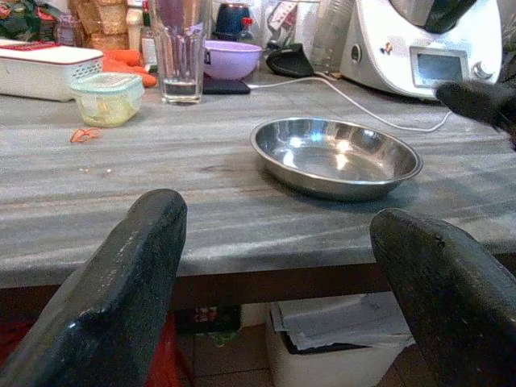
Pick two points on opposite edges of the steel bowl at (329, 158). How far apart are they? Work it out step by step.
Physical span ≈ 14.4 cm
Edge pixels: (252, 146), (417, 173)
Apparent span = √((417 − 252)² + (173 − 146)²) = 167 px
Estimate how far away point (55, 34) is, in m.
0.618
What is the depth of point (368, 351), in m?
0.755
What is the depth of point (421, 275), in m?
0.079
